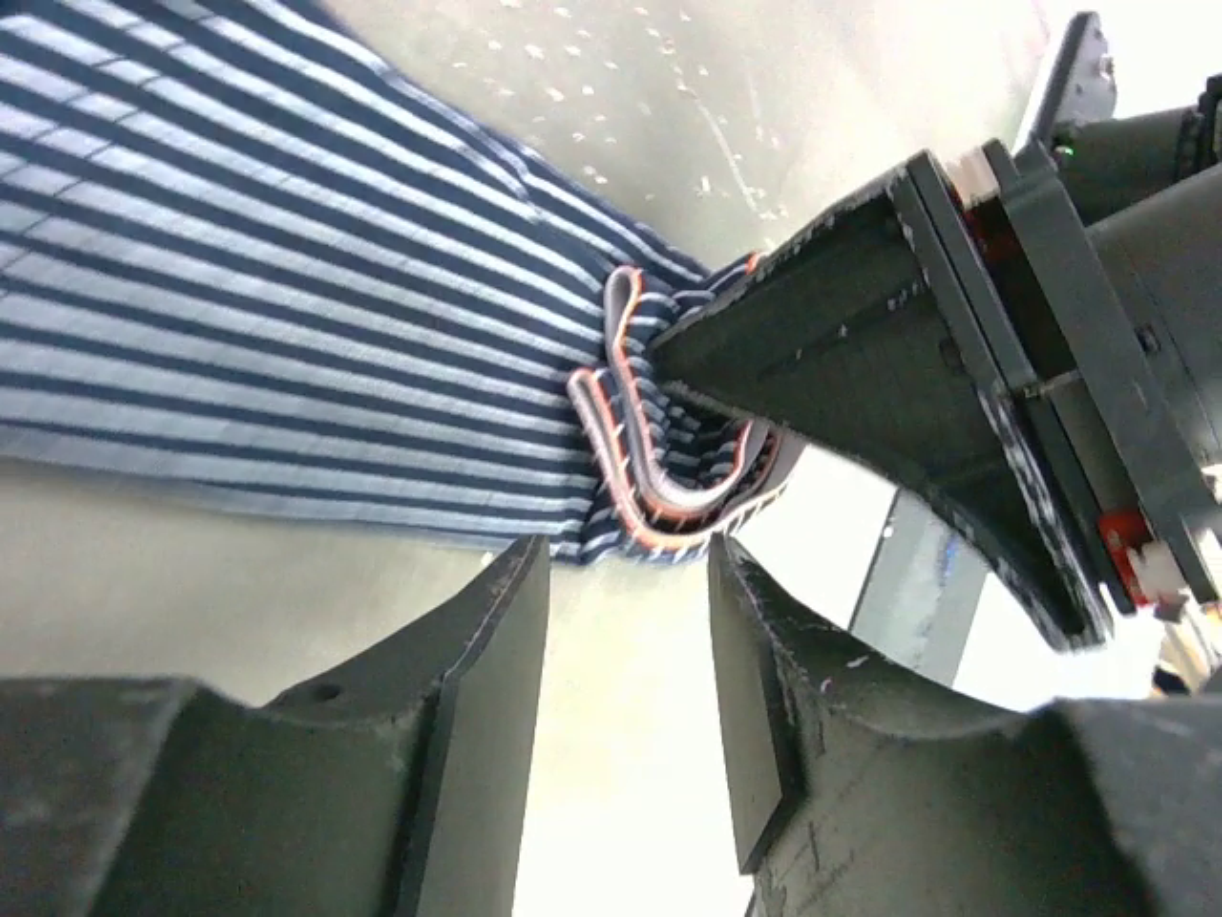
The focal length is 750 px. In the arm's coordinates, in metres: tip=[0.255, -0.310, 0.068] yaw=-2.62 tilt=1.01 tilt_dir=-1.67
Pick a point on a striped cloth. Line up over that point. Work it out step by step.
Striped cloth: pixel (298, 295)
Spot straight below the gripper: (479, 518)
Error right in the picture ≈ -0.044 m
Error up in the picture ≈ 0.053 m
Picture right, in the arm's axes = (cos(yaw), sin(yaw)) = (cos(-2.62), sin(-2.62)) = (-0.867, -0.498)
Picture up, in the arm's axes = (-sin(yaw), cos(yaw)) = (0.498, -0.867)
Move = error right · picture right + error up · picture up = -0.044 · (-0.867, -0.498) + 0.053 · (0.498, -0.867) = (0.065, -0.024) m
New position = tip + move = (0.255, -0.310) + (0.065, -0.024) = (0.320, -0.334) m
Distance to move = √(0.065² + (-0.024)²) = 0.069 m
Already lined up (within 0.02 m)? 0.069 ≥ 0.02, so no
